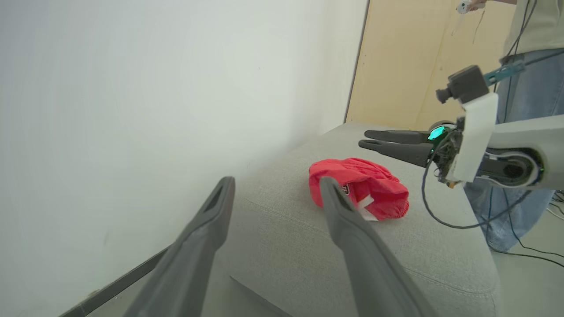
Distance of the spot at (x=277, y=256) from the lens?
about 43.2 cm
What depth would a depth sensor at the camera report for the spot at (x=179, y=56)?
about 55.2 cm
Give the 3D distance separating the spot at (x=277, y=256) and the spot at (x=90, y=239).
about 44.0 cm
how much further back is the spot at (x=363, y=80) compared to the spot at (x=283, y=106)
about 69.2 cm
Roughly how far is the spot at (x=69, y=271) from the spot at (x=398, y=86) in the actual scene?
about 196.8 cm
